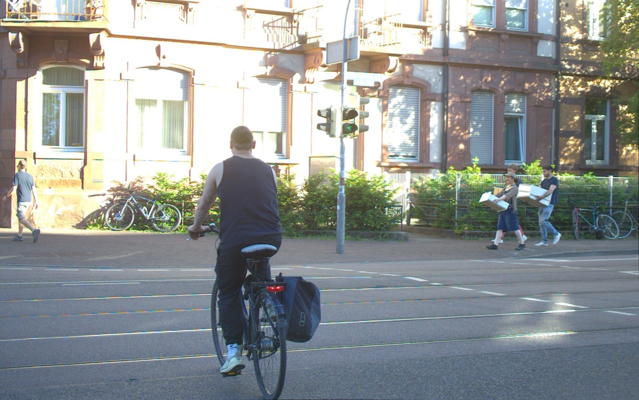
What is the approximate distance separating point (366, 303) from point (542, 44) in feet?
66.7

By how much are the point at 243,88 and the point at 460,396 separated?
68.5ft

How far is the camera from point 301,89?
28818mm

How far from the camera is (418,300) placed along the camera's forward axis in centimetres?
1400

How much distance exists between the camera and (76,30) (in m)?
25.7

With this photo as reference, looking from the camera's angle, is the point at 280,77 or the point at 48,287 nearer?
the point at 48,287

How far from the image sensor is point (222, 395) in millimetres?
7559

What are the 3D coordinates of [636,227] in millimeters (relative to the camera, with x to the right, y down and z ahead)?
(7921, 764, 28269)

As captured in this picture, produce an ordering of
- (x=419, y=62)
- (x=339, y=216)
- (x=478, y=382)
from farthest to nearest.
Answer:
(x=419, y=62)
(x=339, y=216)
(x=478, y=382)

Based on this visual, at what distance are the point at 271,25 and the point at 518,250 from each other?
345 inches

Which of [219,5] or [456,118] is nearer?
[219,5]

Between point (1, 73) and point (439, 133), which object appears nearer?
point (1, 73)

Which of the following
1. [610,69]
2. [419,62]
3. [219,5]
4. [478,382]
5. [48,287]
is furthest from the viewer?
[610,69]

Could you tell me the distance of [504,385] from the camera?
8.12m

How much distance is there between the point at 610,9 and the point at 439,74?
6663 mm

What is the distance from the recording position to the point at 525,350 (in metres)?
9.78

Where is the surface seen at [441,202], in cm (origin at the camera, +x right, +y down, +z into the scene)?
(301, 15, 2763)

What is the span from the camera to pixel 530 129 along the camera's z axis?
3265 cm

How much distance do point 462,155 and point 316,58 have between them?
5.10 m

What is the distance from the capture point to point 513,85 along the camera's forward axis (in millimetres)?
31797

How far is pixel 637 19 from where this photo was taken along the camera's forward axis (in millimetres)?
31659

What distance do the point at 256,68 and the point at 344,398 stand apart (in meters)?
21.2

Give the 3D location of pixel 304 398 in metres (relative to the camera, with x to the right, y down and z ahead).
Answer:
(-0.09, 1.32, 7.48)
